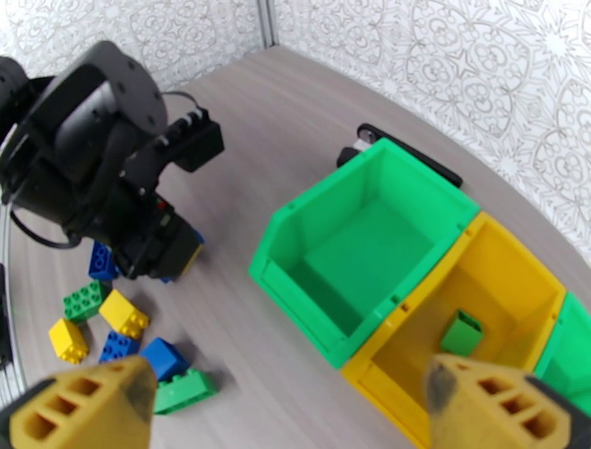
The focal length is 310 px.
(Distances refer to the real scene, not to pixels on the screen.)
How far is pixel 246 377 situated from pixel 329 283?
0.394 ft

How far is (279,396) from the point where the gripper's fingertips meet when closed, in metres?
0.181

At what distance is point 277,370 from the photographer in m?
0.255

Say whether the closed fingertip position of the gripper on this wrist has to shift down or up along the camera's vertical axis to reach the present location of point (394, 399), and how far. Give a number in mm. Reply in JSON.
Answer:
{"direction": "down", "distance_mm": 80}

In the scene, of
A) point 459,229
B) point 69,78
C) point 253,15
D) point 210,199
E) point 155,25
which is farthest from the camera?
point 253,15

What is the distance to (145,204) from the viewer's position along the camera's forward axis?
0.227m

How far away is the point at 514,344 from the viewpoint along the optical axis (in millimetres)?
205

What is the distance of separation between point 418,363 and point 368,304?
0.250 ft

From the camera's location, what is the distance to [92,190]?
0.524 feet

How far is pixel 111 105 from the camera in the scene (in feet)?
0.386

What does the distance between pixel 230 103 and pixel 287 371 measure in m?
0.427

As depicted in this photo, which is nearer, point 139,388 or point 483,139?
point 139,388

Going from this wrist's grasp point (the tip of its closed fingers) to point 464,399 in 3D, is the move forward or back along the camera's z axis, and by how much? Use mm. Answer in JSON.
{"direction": "back", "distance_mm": 26}

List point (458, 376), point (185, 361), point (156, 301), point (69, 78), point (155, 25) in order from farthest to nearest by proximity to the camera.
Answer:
1. point (155, 25)
2. point (156, 301)
3. point (185, 361)
4. point (69, 78)
5. point (458, 376)

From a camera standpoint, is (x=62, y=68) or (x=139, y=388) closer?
(x=139, y=388)

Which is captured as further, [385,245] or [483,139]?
[483,139]

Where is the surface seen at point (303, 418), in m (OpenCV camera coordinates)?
(0.010, 0.166, 0.228)

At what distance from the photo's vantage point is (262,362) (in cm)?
26.0

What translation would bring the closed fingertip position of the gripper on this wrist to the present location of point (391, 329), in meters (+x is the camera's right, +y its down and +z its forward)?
(0.065, 0.020, 0.101)

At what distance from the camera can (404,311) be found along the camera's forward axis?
7.87 inches

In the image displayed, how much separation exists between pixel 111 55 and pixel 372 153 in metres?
0.237

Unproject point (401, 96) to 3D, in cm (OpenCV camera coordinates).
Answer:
(18.9, -22.5, 47.3)

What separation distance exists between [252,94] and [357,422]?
19.83 inches

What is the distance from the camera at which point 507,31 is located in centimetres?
23.7

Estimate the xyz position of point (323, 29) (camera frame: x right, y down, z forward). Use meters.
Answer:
(0.062, -0.390, 0.514)

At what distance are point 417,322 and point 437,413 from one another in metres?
0.198

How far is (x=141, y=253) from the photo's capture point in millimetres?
211
